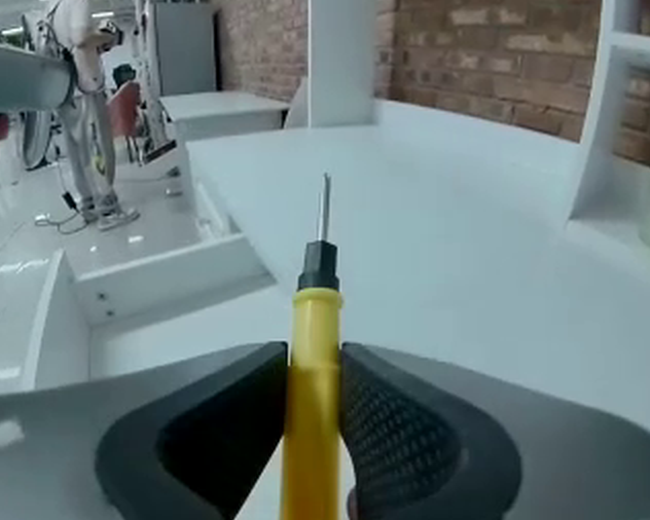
### Under 0.3 metres from the camera, the screwdriver near 309,426?
yes

### Give the 3D distance separating the person near 85,75 and the screwdriver near 309,426.
roughly 2.010 metres

### Is the spot at 243,260 farther from the camera than the drawer near 165,272, or is it the other way around?
the spot at 243,260

